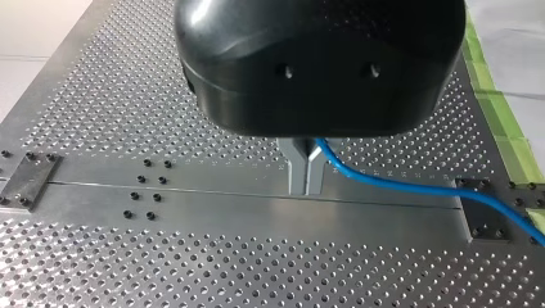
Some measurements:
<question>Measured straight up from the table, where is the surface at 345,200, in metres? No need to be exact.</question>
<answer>0.00 meters</answer>
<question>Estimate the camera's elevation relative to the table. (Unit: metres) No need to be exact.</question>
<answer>0.44 meters</answer>
